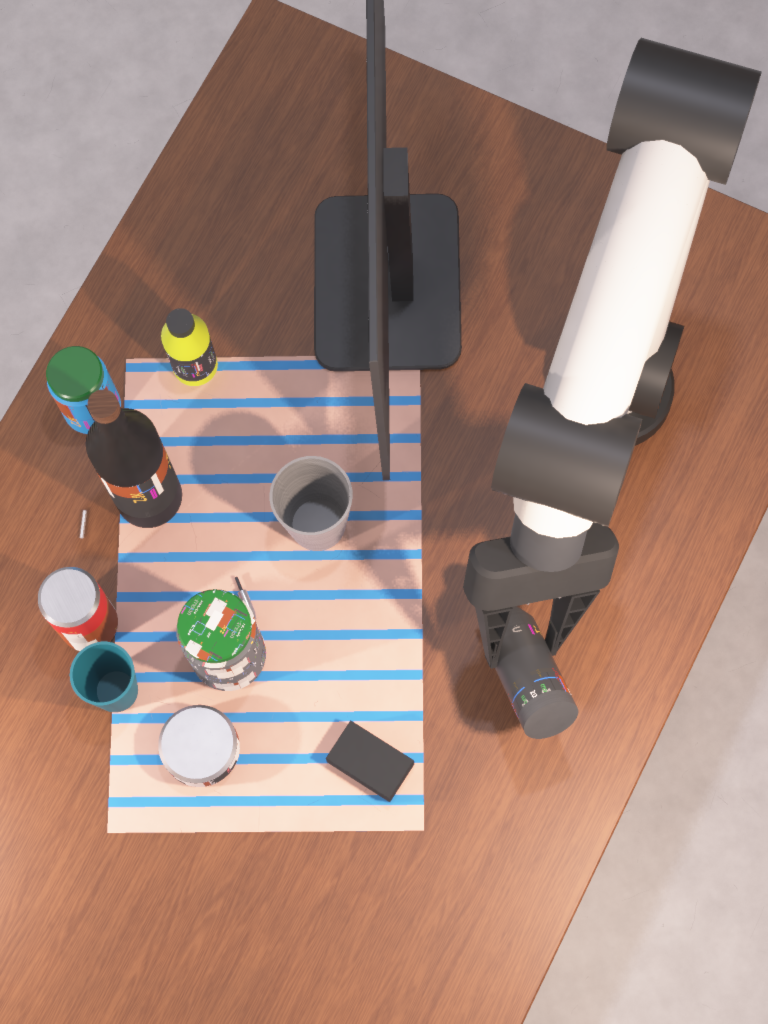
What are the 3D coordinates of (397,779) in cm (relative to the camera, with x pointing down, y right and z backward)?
(28.5, 1.4, -204.9)

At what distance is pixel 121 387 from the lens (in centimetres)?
222.4

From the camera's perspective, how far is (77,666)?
80.45 inches

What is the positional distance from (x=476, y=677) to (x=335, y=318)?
0.45 m

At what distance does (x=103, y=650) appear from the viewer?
2056mm

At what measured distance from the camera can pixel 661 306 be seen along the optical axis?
1.76m

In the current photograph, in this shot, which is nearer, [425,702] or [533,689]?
[533,689]

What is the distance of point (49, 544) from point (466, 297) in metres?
0.56

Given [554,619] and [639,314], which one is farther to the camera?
[554,619]

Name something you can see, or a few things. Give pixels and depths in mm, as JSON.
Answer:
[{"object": "can", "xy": [77, 607], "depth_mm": 2019}, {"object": "jar", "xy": [221, 639], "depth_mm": 1983}]

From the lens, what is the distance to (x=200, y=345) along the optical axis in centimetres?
213.0

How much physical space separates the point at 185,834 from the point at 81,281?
1151mm

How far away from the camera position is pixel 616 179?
5.744 ft

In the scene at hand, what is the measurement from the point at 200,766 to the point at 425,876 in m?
0.27

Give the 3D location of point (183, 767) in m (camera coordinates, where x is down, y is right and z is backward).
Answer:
(0.273, -0.214, -2.053)

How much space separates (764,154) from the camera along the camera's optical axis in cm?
297.0

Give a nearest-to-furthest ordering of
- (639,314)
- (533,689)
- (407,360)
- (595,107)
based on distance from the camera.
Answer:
(639,314) → (533,689) → (407,360) → (595,107)

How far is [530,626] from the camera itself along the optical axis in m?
2.00
